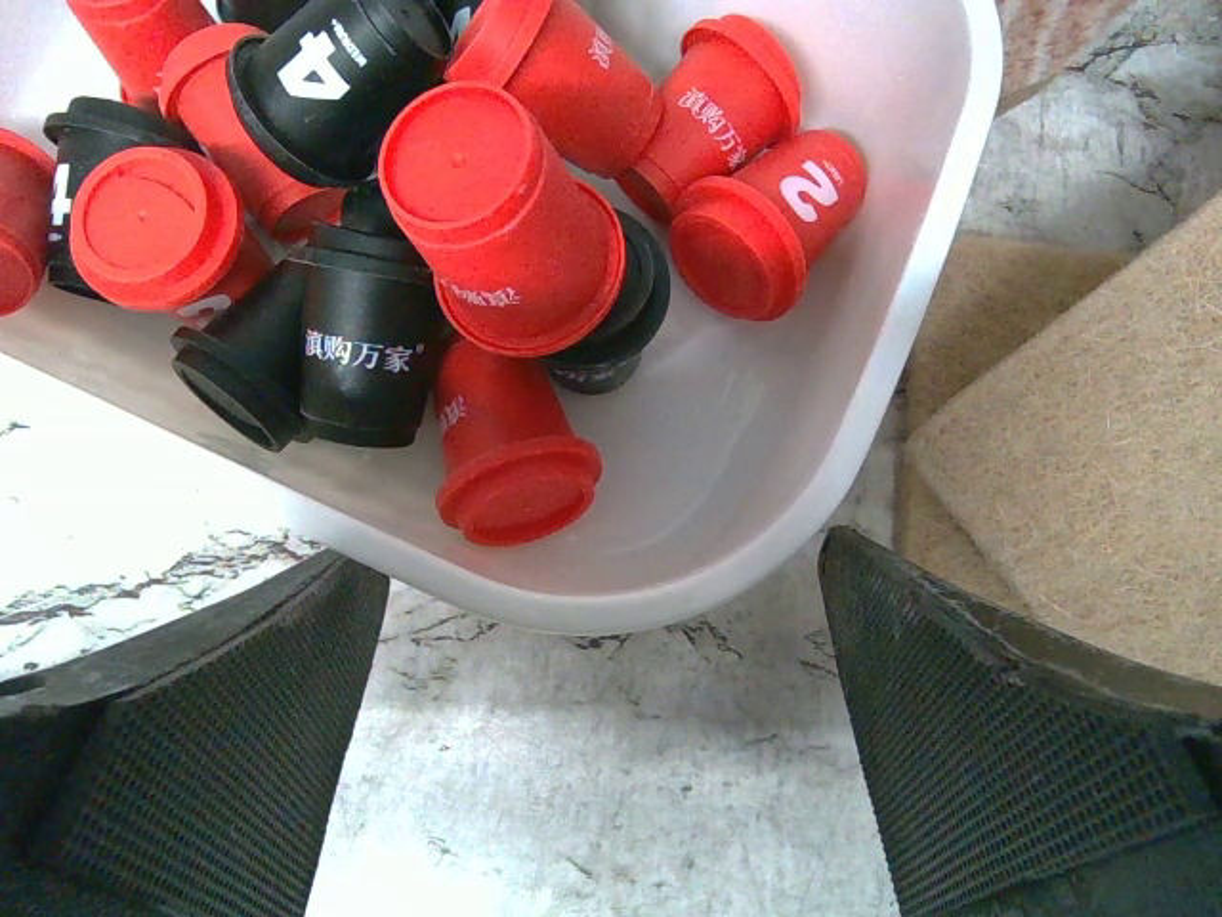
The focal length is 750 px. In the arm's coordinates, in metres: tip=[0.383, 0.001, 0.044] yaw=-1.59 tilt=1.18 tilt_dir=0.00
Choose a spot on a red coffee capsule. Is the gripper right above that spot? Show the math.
Red coffee capsule: at (524, 476)
Going straight down, the gripper lands at: (594, 572)
Offset right in the picture ≈ -0.012 m
Offset up in the picture ≈ 0.015 m
Picture right, in the arm's axes = (cos(yaw), sin(yaw)) = (cos(-1.59), sin(-1.59)) = (-0.019, -1.000)
Picture up, in the arm's axes = (-sin(yaw), cos(yaw)) = (1.000, -0.019)
Move = offset right × picture right + offset up × picture up = -0.012 × (-0.019, -1.000) + 0.015 × (1.000, -0.019) = (0.015, 0.012) m
Goal = tip + move = (0.383, 0.001) + (0.015, 0.012) = (0.398, 0.013) m
Length of the move = √(0.015² + 0.012²) = 0.019 m
Lined up (within 0.02 m)? 0.019 < 0.02, so yes
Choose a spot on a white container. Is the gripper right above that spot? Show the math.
White container: at (736, 440)
Going straight down, the gripper lands at: (594, 572)
Offset right in the picture ≈ 0.034 m
Offset up in the picture ≈ 0.032 m
Picture right, in the arm's axes = (cos(yaw), sin(yaw)) = (cos(-1.59), sin(-1.59)) = (-0.019, -1.000)
Picture up, in the arm's axes = (-sin(yaw), cos(yaw)) = (1.000, -0.019)
Move = offset right × picture right + offset up × picture up = 0.034 × (-0.019, -1.000) + 0.032 × (1.000, -0.019) = (0.031, -0.035) m
Goal = tip + move = (0.383, 0.001) + (0.031, -0.035) = (0.414, -0.034) m
Length of the move = √(0.031² + (-0.035)²) = 0.047 m
Lined up (within 0.02 m)? 0.047 ≥ 0.02, so no
